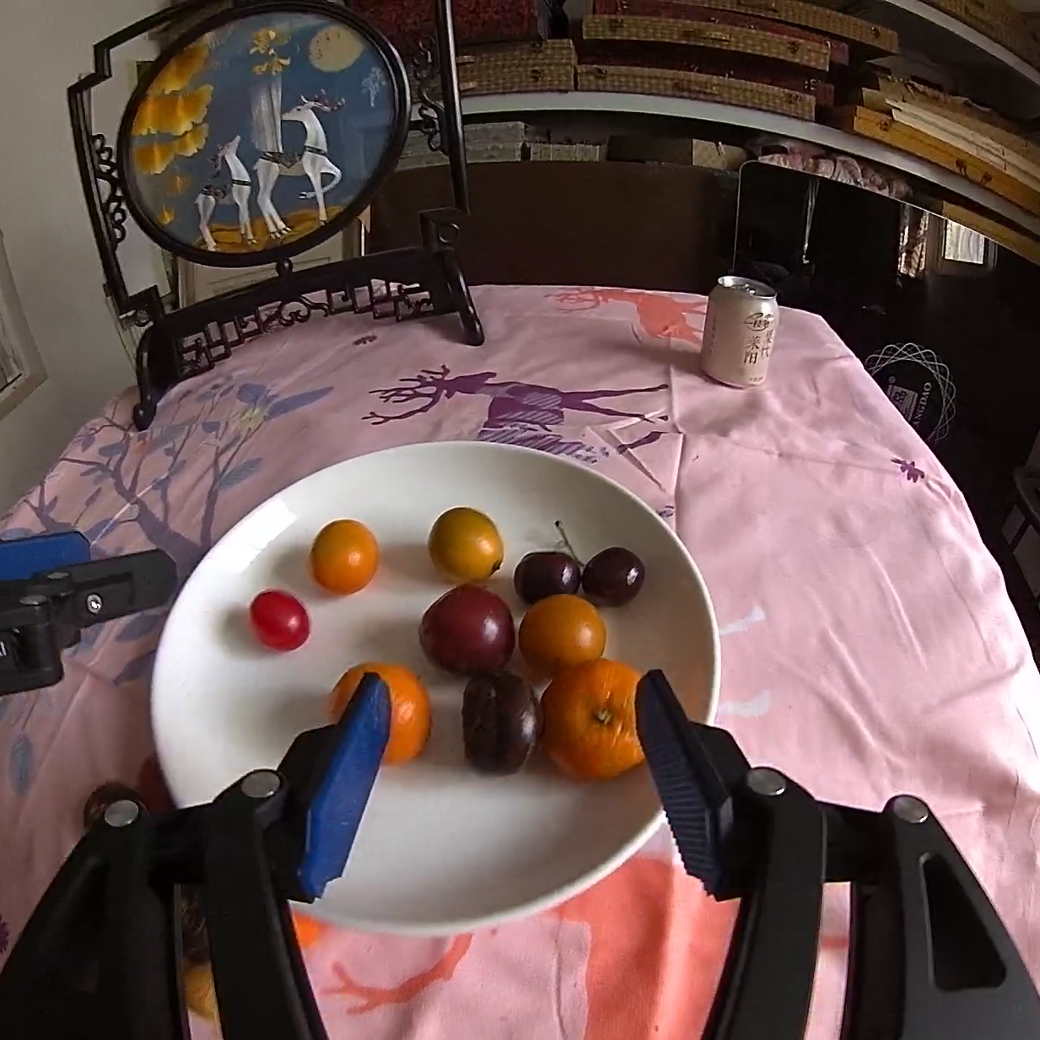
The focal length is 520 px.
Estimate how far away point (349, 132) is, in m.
0.367
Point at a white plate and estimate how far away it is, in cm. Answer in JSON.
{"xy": [440, 844], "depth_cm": 17.2}
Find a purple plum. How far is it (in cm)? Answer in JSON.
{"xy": [467, 631], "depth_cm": 20.4}
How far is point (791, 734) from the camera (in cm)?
19.7
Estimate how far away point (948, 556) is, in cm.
25.2
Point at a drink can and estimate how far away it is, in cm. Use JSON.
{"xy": [741, 331], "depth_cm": 37.7}
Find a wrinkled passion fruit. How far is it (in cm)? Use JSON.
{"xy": [501, 722], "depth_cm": 17.1}
